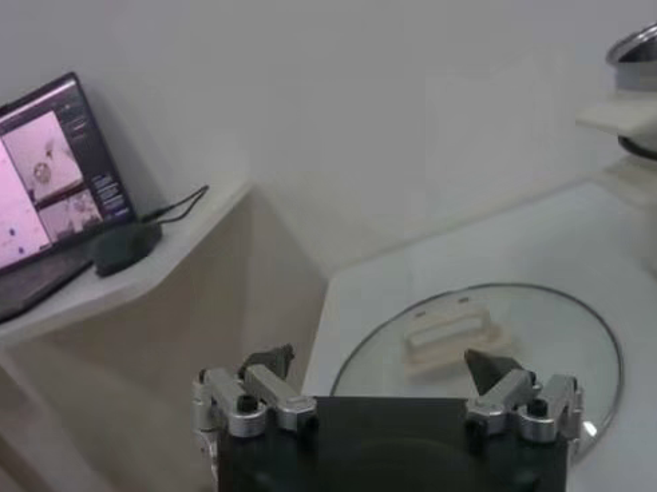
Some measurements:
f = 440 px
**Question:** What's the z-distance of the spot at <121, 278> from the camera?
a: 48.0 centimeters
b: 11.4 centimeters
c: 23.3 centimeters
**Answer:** a

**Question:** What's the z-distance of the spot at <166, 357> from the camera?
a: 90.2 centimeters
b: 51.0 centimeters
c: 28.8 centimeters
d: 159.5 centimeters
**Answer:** a

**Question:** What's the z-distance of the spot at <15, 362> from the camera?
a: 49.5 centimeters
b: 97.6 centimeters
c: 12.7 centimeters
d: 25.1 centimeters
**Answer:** b

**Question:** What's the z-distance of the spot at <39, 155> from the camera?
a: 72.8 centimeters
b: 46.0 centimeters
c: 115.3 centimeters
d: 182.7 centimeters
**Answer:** a

